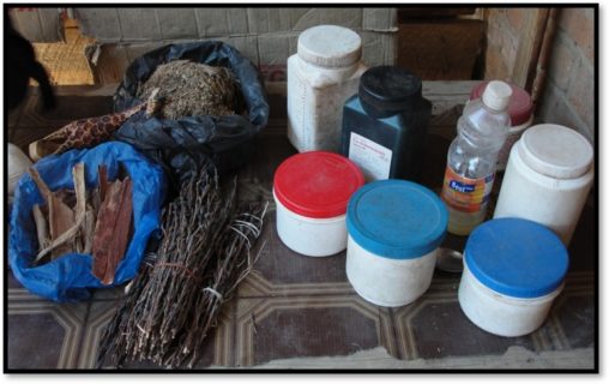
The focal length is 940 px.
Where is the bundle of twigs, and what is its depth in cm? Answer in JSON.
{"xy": [186, 276], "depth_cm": 129.1}
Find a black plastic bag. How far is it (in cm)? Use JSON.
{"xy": [194, 130], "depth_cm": 141.0}
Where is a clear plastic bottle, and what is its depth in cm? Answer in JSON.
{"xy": [475, 157], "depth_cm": 133.7}
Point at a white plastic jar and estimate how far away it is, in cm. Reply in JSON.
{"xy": [321, 85], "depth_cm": 139.5}
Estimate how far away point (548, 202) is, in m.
1.264
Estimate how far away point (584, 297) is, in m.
1.321
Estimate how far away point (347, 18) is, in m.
1.667
